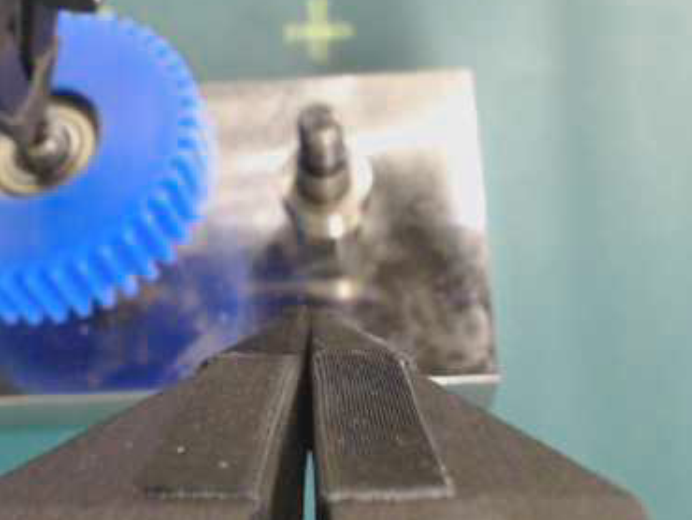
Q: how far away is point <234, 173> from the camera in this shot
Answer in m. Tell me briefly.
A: Point <234, 173> appears at a camera distance of 0.313 m.
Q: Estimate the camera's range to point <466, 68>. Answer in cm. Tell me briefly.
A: The camera sees point <466, 68> at a depth of 34.4 cm.
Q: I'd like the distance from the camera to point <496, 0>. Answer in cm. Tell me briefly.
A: Along the camera's viewing axis, point <496, 0> is 35.4 cm out.
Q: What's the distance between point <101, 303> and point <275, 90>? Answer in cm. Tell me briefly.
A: The straight-line distance between point <101, 303> and point <275, 90> is 7.5 cm.
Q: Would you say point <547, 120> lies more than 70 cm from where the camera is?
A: no
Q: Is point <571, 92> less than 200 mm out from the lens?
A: no
